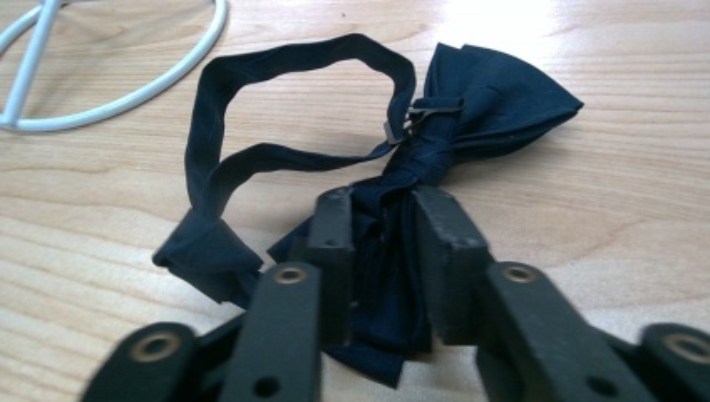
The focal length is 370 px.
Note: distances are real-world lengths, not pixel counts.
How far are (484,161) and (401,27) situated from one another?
0.086 m

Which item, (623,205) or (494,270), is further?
(623,205)

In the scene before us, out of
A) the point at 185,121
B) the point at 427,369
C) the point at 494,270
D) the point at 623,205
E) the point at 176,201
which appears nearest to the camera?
the point at 494,270

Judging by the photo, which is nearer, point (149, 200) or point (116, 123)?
point (149, 200)

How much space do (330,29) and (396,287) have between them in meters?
0.136

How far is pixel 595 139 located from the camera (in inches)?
4.91

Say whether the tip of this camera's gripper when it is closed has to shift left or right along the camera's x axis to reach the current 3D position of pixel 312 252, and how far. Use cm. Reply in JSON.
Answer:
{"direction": "left", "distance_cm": 1.7}

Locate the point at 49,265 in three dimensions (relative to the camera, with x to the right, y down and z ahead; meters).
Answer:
(-0.106, 0.023, 0.126)

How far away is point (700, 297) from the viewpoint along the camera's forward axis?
9.6 centimetres

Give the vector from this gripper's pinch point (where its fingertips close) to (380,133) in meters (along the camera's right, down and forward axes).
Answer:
(0.001, -0.032, 0.025)

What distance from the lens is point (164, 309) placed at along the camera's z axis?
0.112 metres

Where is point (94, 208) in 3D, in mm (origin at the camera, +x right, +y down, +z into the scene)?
(-98, 3, 136)

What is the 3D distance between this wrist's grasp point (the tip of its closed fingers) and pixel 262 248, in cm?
4.0

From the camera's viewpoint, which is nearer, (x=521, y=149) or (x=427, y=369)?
(x=427, y=369)

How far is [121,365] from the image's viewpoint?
0.165 ft

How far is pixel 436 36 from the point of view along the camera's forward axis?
0.535ft

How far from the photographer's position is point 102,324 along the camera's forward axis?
11.2cm

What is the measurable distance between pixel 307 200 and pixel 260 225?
18 mm

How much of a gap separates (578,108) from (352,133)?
0.075 m

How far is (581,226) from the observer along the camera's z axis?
11.0cm

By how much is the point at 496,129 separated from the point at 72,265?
146 mm

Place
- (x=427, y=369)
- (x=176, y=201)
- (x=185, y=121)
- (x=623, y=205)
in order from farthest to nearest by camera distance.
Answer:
(x=185, y=121) > (x=176, y=201) > (x=623, y=205) > (x=427, y=369)

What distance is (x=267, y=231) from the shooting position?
122 millimetres

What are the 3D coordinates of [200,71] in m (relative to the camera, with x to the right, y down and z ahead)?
(-0.073, -0.061, 0.172)

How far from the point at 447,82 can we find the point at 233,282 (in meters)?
0.088

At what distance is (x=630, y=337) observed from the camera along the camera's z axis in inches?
3.65

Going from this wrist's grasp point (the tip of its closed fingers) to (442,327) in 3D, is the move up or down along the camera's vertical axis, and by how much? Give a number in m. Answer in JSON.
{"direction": "down", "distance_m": 0.019}
